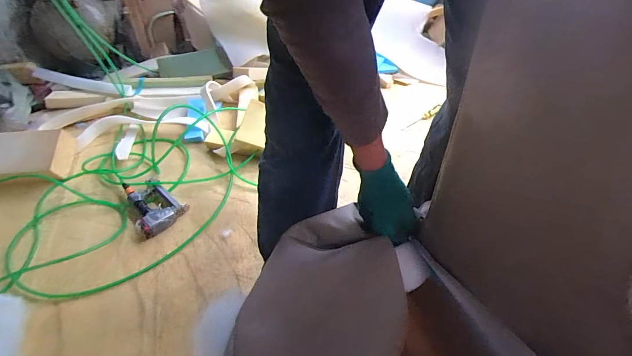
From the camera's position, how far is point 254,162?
1.10 metres

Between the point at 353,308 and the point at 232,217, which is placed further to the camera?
the point at 232,217

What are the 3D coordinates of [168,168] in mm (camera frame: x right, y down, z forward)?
(-493, -32, 1079)

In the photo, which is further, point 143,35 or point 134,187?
point 143,35

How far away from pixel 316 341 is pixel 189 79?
5.064 ft

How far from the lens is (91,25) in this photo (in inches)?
50.83

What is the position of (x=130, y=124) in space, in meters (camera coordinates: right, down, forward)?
(-0.726, -0.207, 1.263)

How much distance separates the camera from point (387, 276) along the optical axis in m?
0.43

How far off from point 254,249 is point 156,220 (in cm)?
29.1

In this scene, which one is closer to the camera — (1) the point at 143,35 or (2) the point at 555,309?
(2) the point at 555,309

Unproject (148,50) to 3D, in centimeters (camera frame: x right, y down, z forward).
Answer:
(-80.4, -61.5, 155.3)

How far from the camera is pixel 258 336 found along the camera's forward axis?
385 millimetres

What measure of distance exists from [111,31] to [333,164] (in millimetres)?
1393

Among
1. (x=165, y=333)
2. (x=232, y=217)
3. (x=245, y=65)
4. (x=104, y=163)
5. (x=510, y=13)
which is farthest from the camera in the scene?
(x=245, y=65)

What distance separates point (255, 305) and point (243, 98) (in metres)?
1.12

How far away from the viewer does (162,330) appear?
28.42 inches

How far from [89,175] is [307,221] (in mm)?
920

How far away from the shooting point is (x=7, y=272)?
2.463ft

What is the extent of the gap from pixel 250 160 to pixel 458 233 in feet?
2.67

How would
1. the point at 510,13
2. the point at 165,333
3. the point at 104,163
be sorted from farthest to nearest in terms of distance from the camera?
1. the point at 104,163
2. the point at 165,333
3. the point at 510,13

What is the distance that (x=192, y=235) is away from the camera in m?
0.91

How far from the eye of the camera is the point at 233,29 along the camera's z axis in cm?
150.3

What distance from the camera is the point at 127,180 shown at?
3.338ft
